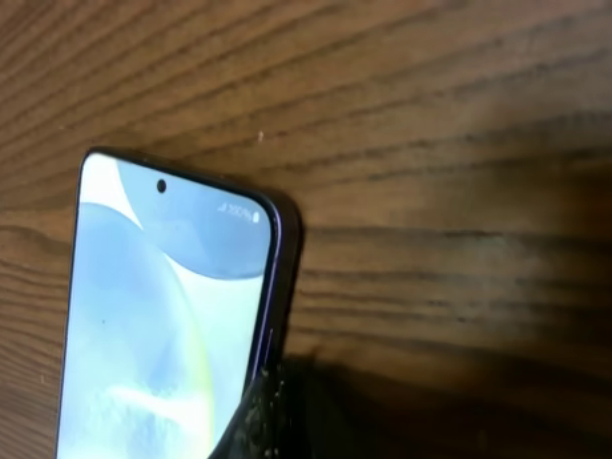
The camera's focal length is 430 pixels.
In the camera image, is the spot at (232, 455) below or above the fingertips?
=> below
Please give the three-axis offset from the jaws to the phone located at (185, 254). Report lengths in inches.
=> left by 1.0 / up by 1.0 / forward by 0.7
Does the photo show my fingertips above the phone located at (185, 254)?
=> no
